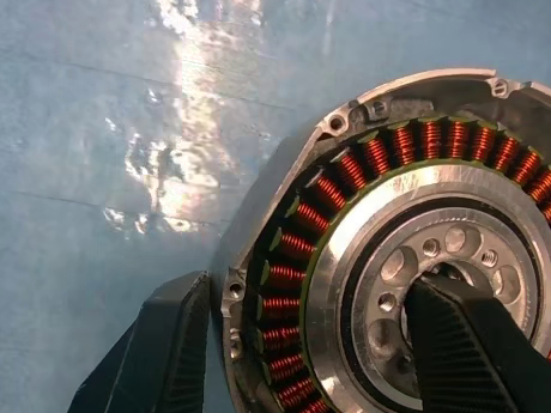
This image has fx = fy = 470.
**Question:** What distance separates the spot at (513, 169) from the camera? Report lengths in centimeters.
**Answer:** 10.3 centimeters.

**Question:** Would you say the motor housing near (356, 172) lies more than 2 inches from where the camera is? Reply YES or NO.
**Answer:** YES.

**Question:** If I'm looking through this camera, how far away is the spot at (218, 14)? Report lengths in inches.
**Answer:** 4.8 inches.

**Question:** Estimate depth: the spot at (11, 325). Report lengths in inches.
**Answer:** 4.3 inches.

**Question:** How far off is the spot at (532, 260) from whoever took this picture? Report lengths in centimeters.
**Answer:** 10.6 centimeters.

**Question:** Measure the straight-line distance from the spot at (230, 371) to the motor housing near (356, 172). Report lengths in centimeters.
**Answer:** 4.8 centimeters.

